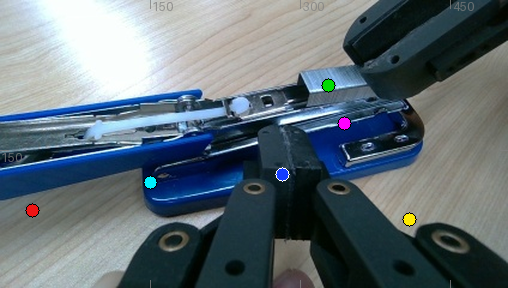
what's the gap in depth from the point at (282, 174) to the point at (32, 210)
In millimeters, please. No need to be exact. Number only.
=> 36
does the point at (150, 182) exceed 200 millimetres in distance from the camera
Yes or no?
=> no
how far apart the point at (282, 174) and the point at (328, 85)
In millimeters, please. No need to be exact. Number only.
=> 48
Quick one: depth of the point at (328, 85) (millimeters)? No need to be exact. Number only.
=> 102
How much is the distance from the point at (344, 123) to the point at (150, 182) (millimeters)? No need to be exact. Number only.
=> 86
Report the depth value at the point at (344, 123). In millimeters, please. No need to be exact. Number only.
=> 115
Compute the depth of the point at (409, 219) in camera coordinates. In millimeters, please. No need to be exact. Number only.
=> 115
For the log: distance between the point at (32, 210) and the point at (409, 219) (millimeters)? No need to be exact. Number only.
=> 162
